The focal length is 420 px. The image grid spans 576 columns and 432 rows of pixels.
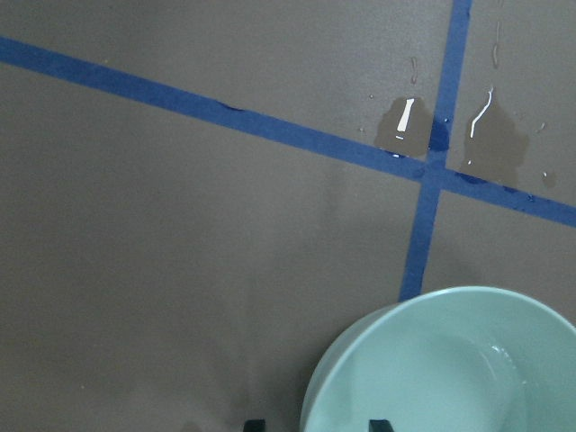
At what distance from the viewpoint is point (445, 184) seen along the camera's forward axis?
193mm

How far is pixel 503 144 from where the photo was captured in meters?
0.200

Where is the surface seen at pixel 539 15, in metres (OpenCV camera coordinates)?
(0.127, -0.102, 0.209)

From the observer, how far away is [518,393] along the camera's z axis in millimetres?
177

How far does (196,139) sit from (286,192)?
4.4cm

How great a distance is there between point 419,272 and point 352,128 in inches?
2.80

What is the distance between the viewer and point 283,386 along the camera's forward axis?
173 millimetres

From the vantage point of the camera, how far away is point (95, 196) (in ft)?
0.543

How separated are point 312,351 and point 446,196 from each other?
92mm

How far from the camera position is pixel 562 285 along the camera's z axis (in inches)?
7.84

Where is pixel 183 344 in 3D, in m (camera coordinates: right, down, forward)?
(-0.042, 0.051, 0.167)

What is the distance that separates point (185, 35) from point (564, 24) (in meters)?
0.189

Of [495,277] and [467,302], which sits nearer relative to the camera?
[467,302]

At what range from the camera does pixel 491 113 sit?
0.200 m

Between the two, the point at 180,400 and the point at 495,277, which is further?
the point at 495,277

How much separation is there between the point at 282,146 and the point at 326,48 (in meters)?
0.050

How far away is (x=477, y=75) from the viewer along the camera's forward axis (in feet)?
0.656

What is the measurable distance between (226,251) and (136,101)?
72 millimetres

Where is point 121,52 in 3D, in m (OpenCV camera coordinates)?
(-0.068, -0.068, 0.172)

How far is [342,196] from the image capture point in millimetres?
183

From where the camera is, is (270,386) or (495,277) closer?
(270,386)
